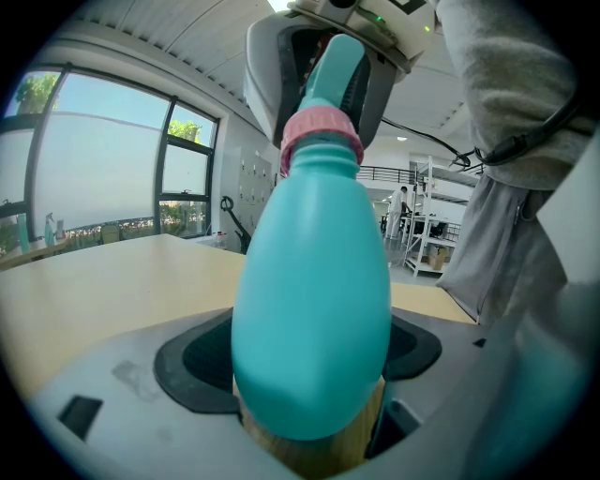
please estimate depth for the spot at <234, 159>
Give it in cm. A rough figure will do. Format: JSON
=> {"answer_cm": 201}
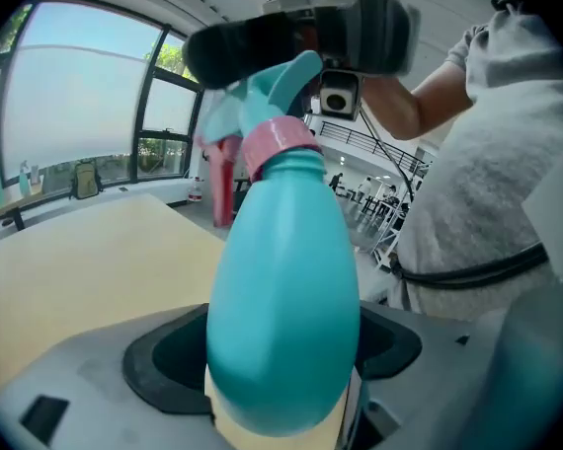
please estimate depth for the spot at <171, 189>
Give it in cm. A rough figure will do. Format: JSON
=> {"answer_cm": 200}
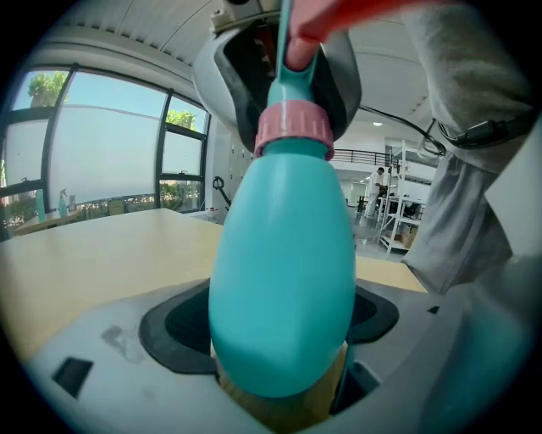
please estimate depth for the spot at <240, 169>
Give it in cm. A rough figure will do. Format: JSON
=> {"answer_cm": 243}
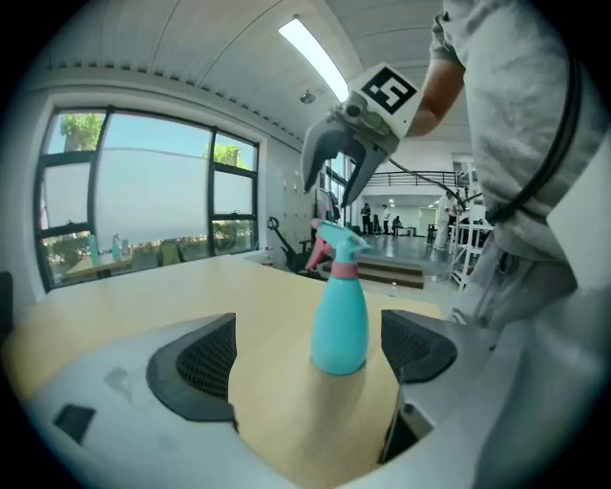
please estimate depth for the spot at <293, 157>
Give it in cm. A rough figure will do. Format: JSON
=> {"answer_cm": 320}
